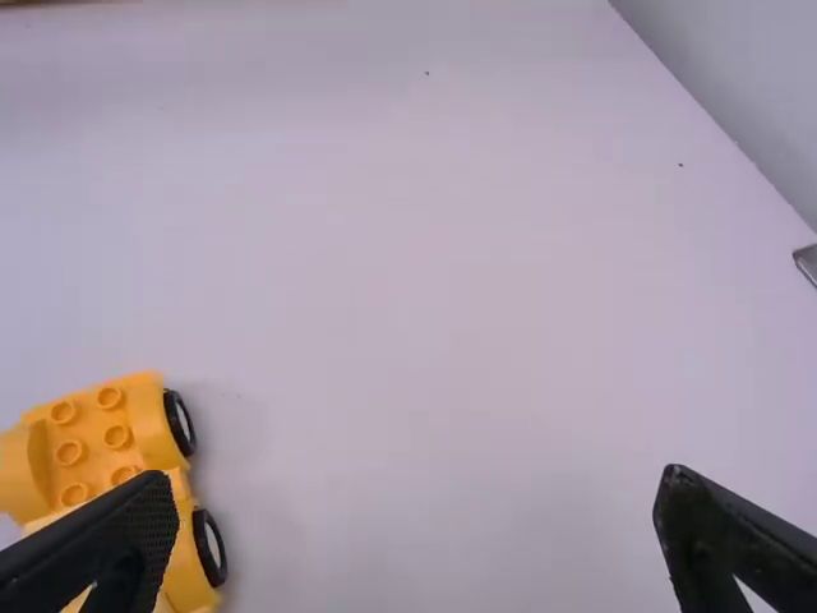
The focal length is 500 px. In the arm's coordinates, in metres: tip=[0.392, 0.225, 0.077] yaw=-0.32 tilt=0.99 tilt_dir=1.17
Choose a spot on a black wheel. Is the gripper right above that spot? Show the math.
Black wheel: at (206, 529)
Spot straight below the gripper: (380, 551)
Gap right in the picture ~ -0.062 m
Gap up in the picture ~ 0.006 m
Picture right, in the arm's axes = (cos(yaw), sin(yaw)) = (cos(-0.32), sin(-0.32)) = (0.949, -0.315)
Picture up, in the arm's axes = (-sin(yaw), cos(yaw)) = (0.315, 0.949)
Move = gap right * picture right + gap up * picture up = -0.062 * (0.949, -0.315) + 0.006 * (0.315, 0.949) = (-0.057, 0.025) m
New position = tip + move = (0.392, 0.225) + (-0.057, 0.025) = (0.335, 0.250) m
Distance to move = sqrt((-0.057)**2 + 0.025**2) = 0.062 m
Lined up (within 0.02 m)? 0.062 >= 0.02, so no
